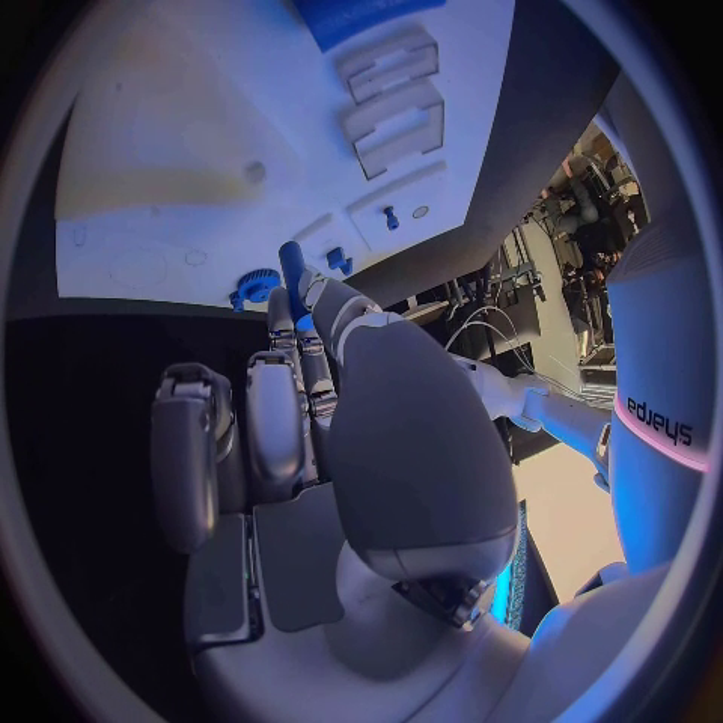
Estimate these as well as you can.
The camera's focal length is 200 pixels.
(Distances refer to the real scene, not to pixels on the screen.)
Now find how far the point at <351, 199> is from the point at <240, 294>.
172 mm.

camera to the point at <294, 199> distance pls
157 mm.

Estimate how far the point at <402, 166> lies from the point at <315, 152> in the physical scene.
85 mm.

